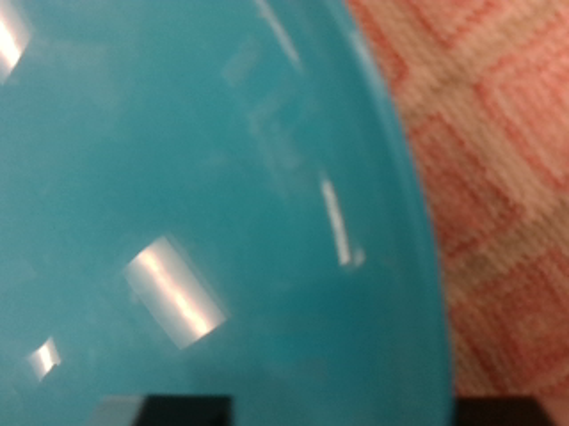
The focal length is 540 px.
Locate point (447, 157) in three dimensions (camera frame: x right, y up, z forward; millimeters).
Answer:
(20, 7, 71)

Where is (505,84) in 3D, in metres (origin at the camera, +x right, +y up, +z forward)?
(0.026, 0.016, 0.067)

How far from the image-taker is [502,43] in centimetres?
6.6

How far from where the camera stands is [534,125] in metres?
0.066

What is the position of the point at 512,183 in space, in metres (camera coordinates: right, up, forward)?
(0.027, 0.004, 0.068)

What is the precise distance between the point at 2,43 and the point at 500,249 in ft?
0.262

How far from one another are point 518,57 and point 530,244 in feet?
0.075

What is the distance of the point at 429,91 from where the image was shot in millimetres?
71

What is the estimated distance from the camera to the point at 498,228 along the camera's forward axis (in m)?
0.070

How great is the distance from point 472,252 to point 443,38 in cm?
2.8

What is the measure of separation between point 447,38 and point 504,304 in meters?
0.035

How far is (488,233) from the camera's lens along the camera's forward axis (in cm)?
7.0

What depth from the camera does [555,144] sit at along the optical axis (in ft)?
0.214

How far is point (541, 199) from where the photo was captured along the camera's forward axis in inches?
2.65

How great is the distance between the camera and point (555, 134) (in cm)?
6.5

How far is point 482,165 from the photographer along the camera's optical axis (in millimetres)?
69
